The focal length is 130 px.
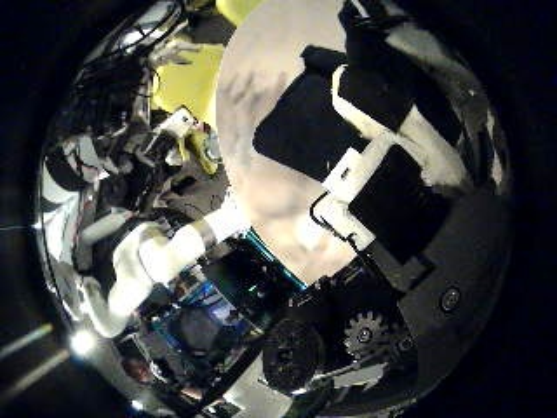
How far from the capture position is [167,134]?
0.359 feet

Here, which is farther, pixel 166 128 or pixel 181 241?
pixel 181 241

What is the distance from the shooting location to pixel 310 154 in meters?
0.179

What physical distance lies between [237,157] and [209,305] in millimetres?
772

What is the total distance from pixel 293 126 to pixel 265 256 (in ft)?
1.388

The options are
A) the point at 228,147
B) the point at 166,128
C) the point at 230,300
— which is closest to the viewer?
the point at 166,128

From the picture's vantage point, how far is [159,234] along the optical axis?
0.257 meters

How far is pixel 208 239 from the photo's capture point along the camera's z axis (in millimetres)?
322

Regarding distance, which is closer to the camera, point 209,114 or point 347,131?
point 347,131

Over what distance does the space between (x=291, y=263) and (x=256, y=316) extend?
0.235 metres

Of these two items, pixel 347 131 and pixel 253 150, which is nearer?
pixel 347 131

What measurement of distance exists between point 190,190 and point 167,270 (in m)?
1.333

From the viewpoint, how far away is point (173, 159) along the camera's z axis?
3.351ft

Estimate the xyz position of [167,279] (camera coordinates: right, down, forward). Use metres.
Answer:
(-0.256, 0.178, 0.232)

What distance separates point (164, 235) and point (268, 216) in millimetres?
278

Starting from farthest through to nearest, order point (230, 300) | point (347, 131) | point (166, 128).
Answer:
1. point (230, 300)
2. point (347, 131)
3. point (166, 128)

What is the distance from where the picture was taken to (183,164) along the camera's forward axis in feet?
3.657

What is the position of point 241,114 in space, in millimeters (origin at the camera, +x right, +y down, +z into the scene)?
(-66, -183, 224)

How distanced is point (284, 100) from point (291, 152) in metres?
0.084

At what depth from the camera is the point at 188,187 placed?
131.2cm

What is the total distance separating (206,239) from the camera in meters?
0.318

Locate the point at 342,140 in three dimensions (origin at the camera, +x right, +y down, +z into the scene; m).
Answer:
(0.089, -0.085, 0.148)

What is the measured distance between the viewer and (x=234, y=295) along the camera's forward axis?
1.169 ft
